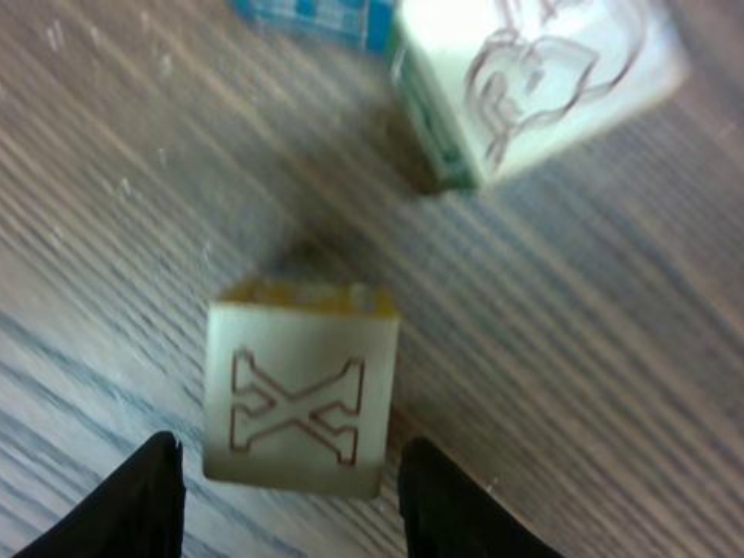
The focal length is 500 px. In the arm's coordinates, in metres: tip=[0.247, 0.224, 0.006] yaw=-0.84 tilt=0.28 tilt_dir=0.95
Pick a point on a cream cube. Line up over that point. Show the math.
Cream cube: pixel (303, 338)
Spot straight below the gripper: (302, 461)
Offset right in the image ≈ 0.000 m
Offset up in the image ≈ 0.027 m
Image right, in the arm's axes = (cos(yaw), sin(yaw)) = (cos(-0.84), sin(-0.84)) = (0.667, -0.745)
Image up, in the arm's axes = (-sin(yaw), cos(yaw)) = (0.745, 0.667)
Move = offset right × image right + offset up × image up = 0.000 × (0.667, -0.745) + 0.027 × (0.745, 0.667) = (0.020, 0.018) m
Goal = tip + move = (0.247, 0.224) + (0.020, 0.018) = (0.267, 0.242) m
Distance to move = √(0.020² + 0.018²) = 0.027 m
Lined up before moving (within 0.02 m)? 0.027 ≥ 0.02, so no
